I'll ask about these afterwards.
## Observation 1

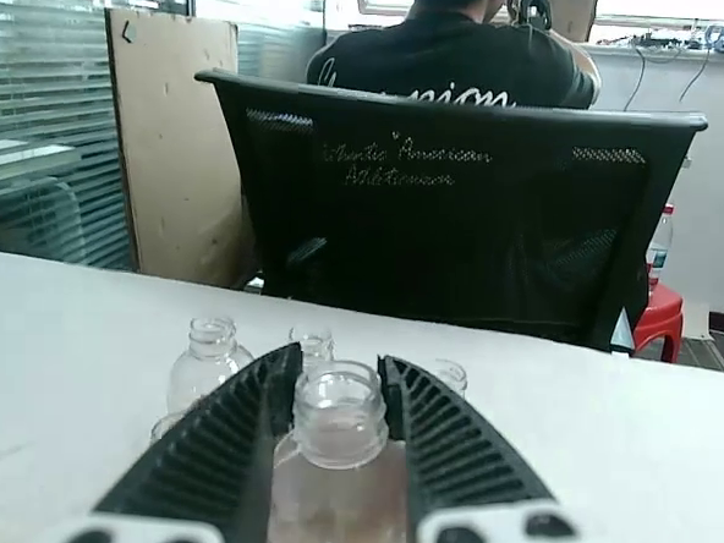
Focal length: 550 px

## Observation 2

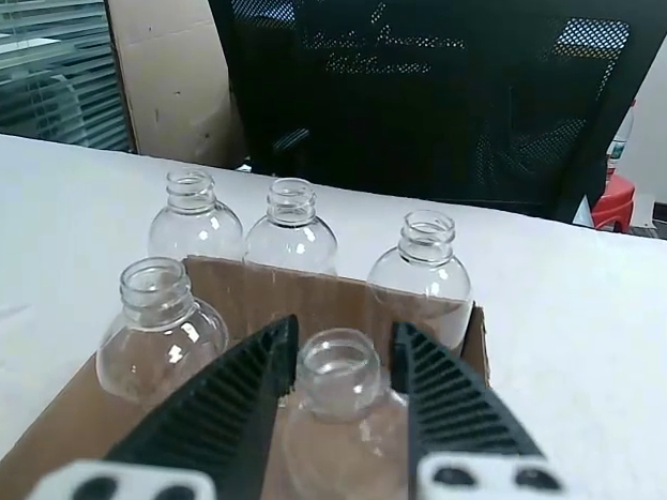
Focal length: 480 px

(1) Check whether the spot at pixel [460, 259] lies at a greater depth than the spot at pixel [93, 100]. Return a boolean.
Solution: False
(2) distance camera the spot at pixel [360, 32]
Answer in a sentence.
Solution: The z-distance from the camera to the spot at pixel [360, 32] is 20.1 in.
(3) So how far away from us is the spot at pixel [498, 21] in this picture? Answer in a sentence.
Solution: The estimated depth of the spot at pixel [498, 21] from the camera is 17.9 in.
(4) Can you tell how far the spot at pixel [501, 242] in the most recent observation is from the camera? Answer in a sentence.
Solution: The camera sees the spot at pixel [501, 242] in the most recent observation at a depth of 15.9 in.
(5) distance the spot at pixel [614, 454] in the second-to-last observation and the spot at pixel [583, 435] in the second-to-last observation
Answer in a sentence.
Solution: The spot at pixel [583, 435] in the second-to-last observation lies at a distance from the spot at pixel [614, 454] in the second-to-last observation of about 0.8 in.
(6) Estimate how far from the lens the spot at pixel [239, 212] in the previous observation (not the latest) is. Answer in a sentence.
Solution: Along the camera's viewing axis, the spot at pixel [239, 212] in the previous observation (not the latest) is 59.8 in out.
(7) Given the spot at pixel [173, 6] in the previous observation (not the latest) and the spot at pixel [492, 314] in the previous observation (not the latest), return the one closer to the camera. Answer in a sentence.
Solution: Of the spot at pixel [173, 6] in the previous observation (not the latest) and the spot at pixel [492, 314] in the previous observation (not the latest), nearest the camera position is the spot at pixel [492, 314] in the previous observation (not the latest).
